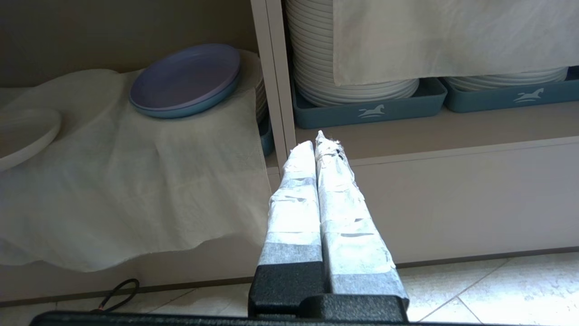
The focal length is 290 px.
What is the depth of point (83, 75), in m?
0.588
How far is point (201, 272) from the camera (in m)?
0.660
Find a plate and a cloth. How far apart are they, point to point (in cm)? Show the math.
Plate: at (186, 78), depth: about 51.7 cm
Cloth: at (143, 184), depth: about 45.7 cm
Offset in the image plane: about 19.0 cm
Depth offset = 51.7 - 45.7 = 6.0 cm
Total distance = sqrt(offset in the image plane^2 + depth offset^2) = sqrt(19.0^2 + 6.0^2) = 19.9 cm
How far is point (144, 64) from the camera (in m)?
0.659
